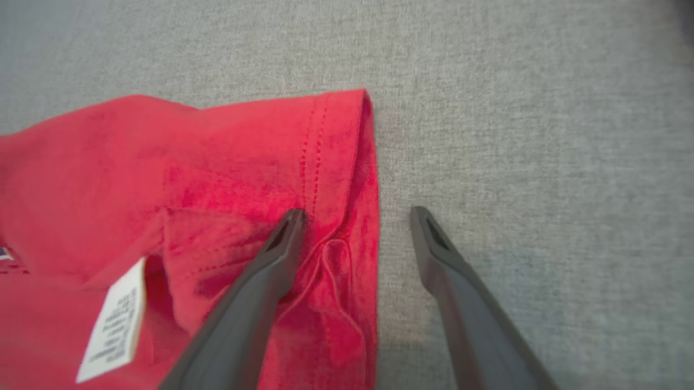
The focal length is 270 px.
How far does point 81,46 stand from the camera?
173 mm

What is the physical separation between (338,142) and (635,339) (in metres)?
0.108

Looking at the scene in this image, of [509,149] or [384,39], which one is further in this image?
[384,39]

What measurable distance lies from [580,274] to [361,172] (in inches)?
2.96

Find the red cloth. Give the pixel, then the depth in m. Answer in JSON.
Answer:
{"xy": [242, 195], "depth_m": 0.110}

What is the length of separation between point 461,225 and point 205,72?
5.34 inches

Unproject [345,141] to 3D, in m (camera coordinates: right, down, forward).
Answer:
(0.000, -0.019, 0.099)

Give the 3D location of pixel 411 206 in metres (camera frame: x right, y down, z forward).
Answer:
(0.022, 0.005, 0.093)

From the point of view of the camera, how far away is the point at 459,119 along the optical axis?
3.73 inches

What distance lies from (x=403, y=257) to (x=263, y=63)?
105 millimetres

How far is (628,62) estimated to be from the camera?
0.273 ft

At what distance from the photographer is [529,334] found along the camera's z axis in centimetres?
7.8

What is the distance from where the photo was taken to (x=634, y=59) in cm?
8.3

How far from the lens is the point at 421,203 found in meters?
0.093

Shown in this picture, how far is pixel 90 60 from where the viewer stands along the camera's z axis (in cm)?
16.4

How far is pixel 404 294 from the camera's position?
9.0 cm
